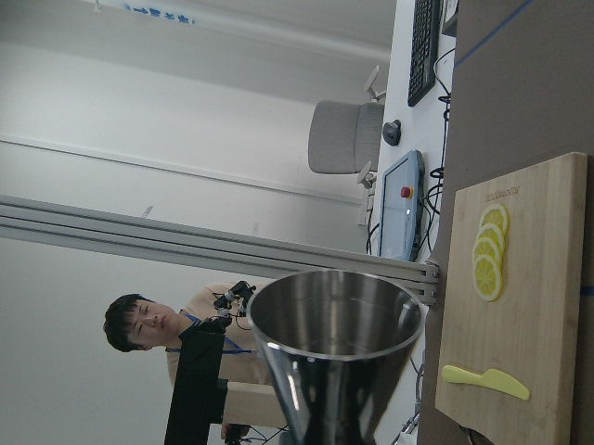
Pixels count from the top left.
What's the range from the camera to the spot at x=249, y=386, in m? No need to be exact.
1.30 meters
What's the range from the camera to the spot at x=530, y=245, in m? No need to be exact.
0.49 meters
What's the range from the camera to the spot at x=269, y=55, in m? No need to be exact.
2.90 meters
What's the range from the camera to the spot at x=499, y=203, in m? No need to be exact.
0.56 meters
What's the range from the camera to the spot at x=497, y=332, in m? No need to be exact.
0.52 meters
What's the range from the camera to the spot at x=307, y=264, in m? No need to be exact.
0.68 meters
